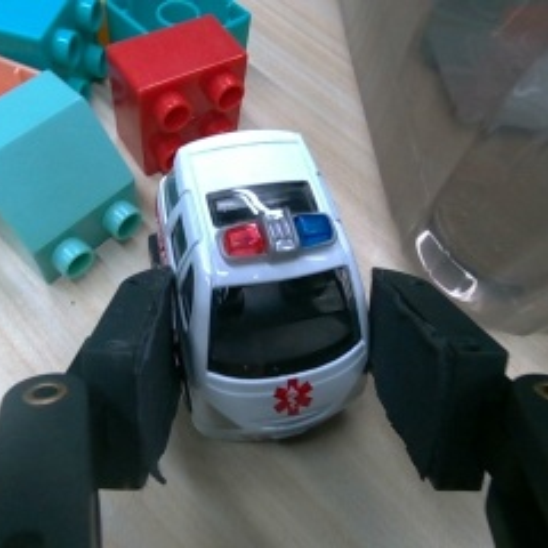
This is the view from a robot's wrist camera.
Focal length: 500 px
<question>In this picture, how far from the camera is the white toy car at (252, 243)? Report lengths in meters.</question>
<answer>0.078</answer>
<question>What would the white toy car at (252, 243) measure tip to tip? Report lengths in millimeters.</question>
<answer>58</answer>
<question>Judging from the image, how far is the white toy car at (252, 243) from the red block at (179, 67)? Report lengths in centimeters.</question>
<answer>6.6</answer>
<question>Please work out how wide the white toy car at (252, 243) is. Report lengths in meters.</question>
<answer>0.031</answer>
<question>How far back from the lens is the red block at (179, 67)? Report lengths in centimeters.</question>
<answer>12.3</answer>
